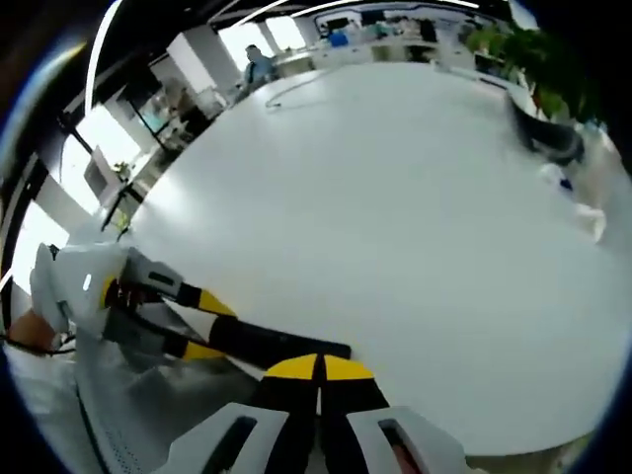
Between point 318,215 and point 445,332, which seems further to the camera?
point 318,215

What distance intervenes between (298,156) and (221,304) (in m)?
0.263

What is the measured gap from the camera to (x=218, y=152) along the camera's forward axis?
488mm

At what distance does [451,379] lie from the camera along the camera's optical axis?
0.118 metres

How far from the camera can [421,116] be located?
0.977 ft

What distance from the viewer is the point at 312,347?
15.8cm

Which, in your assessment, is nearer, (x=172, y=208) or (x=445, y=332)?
(x=445, y=332)

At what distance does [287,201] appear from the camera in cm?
27.3

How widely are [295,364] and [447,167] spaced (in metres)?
0.279

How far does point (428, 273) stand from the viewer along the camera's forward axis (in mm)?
169

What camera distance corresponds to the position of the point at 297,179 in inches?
11.50

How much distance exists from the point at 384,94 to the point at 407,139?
9.88 inches

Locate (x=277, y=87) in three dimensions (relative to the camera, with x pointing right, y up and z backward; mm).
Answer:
(-198, 825, -773)

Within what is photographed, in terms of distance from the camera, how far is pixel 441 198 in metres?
0.200

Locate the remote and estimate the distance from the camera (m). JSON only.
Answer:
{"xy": [272, 346], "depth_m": 0.169}

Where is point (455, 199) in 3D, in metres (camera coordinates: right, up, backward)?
(0.156, 0.062, -0.194)

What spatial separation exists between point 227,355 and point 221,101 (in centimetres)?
379.8

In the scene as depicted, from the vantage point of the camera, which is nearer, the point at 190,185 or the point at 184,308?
the point at 184,308
